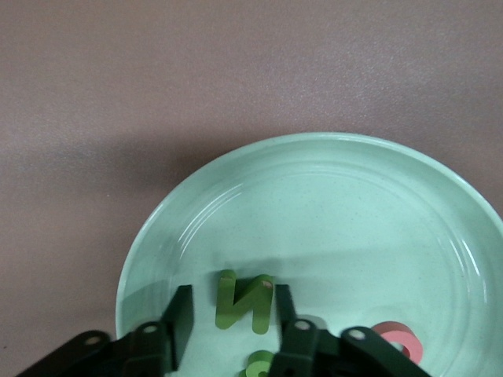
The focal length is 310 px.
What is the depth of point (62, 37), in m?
0.151
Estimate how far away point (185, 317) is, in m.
0.139
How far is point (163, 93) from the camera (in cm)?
15.4
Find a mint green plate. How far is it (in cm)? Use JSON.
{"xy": [376, 235], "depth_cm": 15.9}
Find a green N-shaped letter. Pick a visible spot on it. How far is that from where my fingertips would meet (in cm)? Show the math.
Where the fingertips would meet: pixel (233, 300), depth ~ 16.4 cm
Green N-shaped letter: pixel (255, 298), depth ~ 15.7 cm
Ahead = object depth - fingertip depth = 15.7 - 16.4 = -0.7 cm
Right of the fingertips ~ 1.2 cm
Down from the fingertips ~ -0.4 cm
Distance = sqrt(ahead**2 + right**2 + down**2) = sqrt((-0.7)**2 + 1.2**2 + (-0.4)**2) = 1.4 cm
